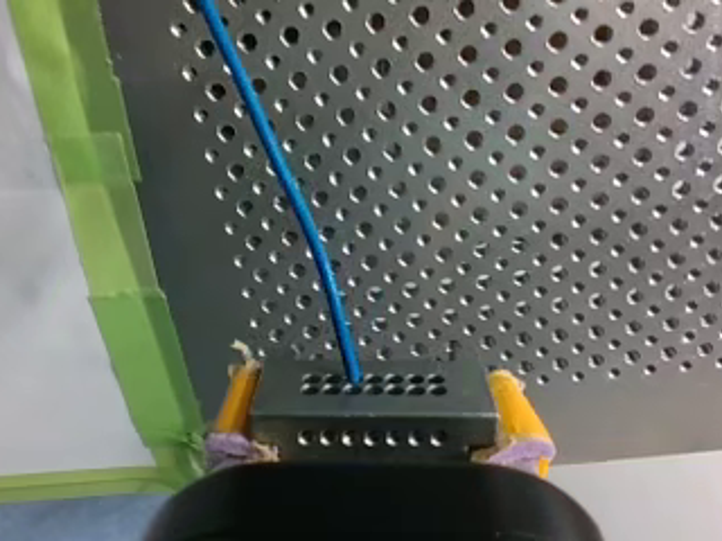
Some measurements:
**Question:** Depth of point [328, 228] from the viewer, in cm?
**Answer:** The camera is 34.8 cm from point [328, 228].

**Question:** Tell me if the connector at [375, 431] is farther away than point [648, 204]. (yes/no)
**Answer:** No.

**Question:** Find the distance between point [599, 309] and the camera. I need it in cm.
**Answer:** 35.6 cm, roughly.

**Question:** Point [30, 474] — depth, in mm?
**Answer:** It's 430 mm away.

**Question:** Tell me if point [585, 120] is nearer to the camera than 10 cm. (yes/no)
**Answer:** No.

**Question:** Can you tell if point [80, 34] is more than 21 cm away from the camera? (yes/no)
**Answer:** Yes.

